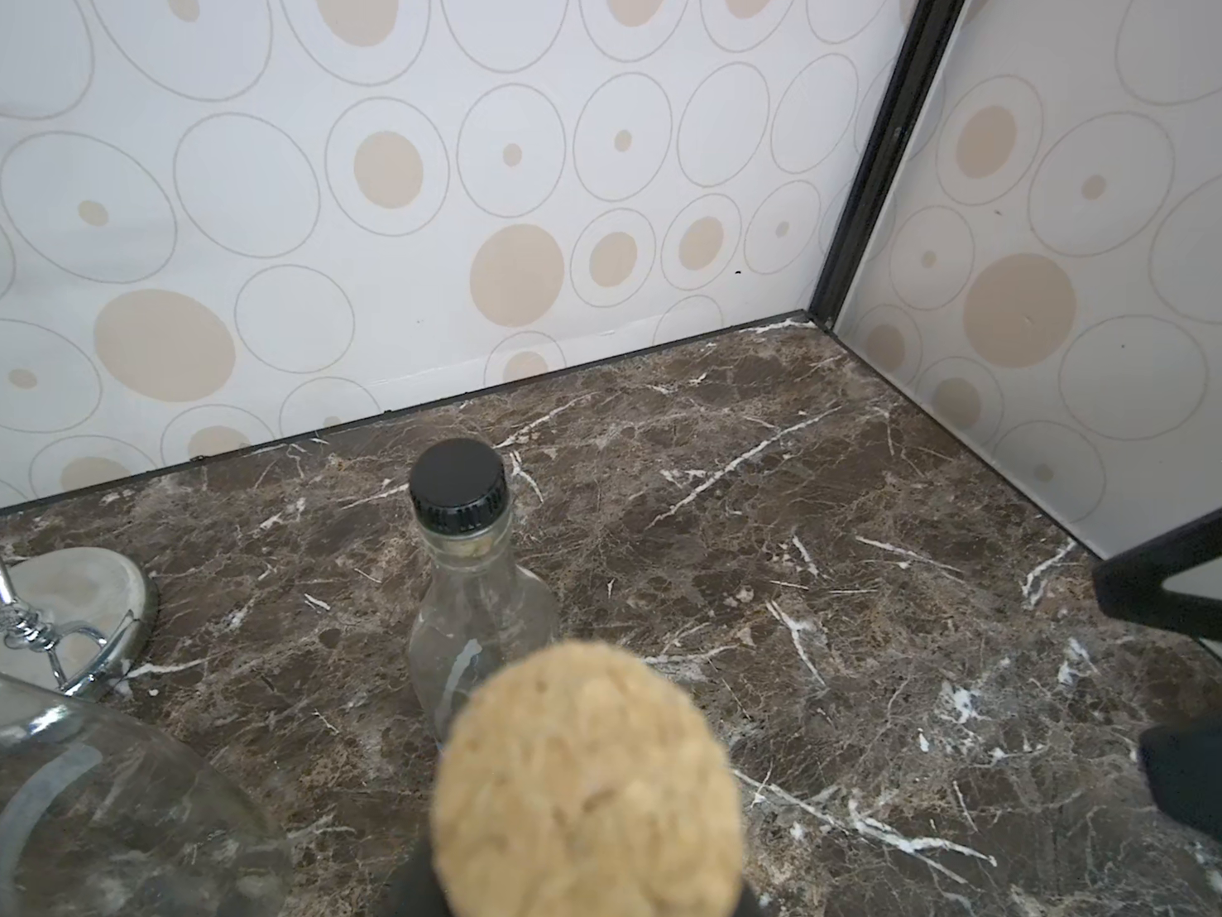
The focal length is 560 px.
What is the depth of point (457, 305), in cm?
58.3
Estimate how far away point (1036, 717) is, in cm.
39.0
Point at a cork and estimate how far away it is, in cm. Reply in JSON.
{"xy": [583, 803], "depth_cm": 5.3}
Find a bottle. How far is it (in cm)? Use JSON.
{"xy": [490, 609], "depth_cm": 19.6}
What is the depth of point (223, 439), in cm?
57.6
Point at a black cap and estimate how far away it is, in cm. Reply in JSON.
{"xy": [457, 475], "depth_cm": 16.4}
